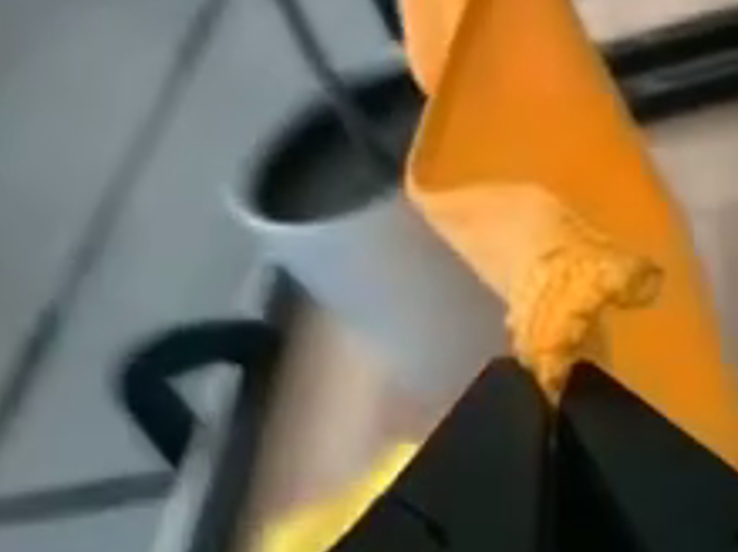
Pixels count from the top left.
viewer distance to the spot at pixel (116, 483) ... 2.1 m
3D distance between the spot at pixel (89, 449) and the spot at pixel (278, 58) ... 1.5 m
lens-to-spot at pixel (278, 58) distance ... 3.3 m
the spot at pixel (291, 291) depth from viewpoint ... 0.7 m
